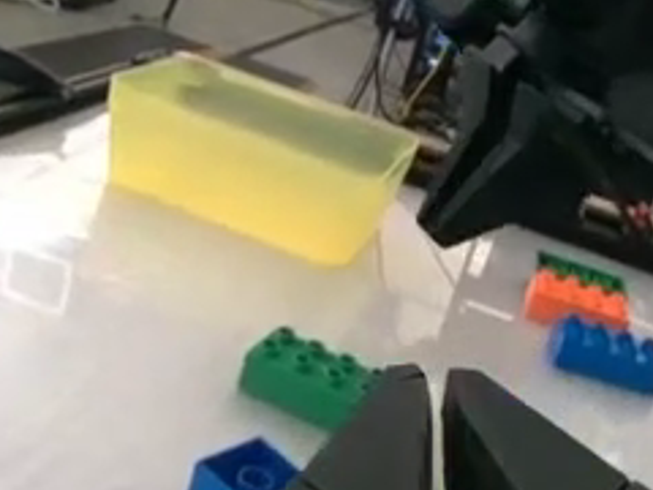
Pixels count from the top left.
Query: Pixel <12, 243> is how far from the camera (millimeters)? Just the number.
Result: 422
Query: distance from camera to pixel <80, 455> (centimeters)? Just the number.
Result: 31.1
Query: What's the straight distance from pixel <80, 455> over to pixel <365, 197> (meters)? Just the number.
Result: 0.239
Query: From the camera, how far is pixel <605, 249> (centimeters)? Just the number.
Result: 61.2
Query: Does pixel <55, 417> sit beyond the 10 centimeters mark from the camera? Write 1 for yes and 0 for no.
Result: 1
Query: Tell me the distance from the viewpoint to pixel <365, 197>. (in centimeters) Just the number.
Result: 49.8
